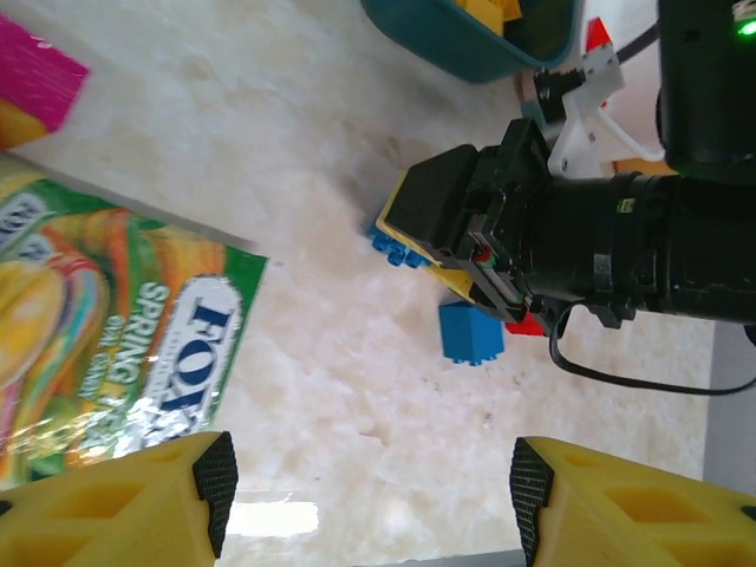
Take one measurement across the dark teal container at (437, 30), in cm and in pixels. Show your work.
Actual span ≈ 12.8 cm
Edges: (393, 41), (572, 41)
Span in the image = 572 - 393 = 179 px
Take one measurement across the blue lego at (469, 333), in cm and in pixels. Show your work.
Actual span ≈ 4.3 cm
Edges: (442, 336), (502, 330)
Span in the image = √((502 - 442)² + (336 - 330)²) = 60 px
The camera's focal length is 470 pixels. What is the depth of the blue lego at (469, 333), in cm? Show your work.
Depth = focal length × actual span / span in the image = 470 × 4.3 / 60 = 33.7 cm
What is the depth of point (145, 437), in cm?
20.2
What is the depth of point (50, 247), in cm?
18.4
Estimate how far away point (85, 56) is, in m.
0.213
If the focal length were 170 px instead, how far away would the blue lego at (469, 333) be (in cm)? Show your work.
Depth = focal length × actual span / span in the image = 170 × 4.3 / 60 = 12.2 cm
